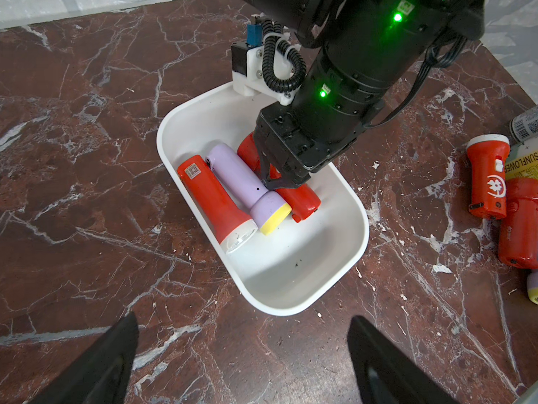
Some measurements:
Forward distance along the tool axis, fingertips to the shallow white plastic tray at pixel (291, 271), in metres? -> 0.163 m
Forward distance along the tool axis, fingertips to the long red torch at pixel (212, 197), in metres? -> 0.185 m
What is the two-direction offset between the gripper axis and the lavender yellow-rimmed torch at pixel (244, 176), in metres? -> right 0.002 m / down 0.033 m
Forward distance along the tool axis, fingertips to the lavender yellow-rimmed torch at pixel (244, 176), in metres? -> 0.213 m
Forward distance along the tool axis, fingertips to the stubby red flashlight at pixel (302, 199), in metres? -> 0.198 m
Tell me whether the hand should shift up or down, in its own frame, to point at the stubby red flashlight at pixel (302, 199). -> down
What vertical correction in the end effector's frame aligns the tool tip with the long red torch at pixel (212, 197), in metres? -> down 0.045 m
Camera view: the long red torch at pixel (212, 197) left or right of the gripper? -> left
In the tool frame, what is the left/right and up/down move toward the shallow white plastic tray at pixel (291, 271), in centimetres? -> right 6.1 cm / down 13.1 cm
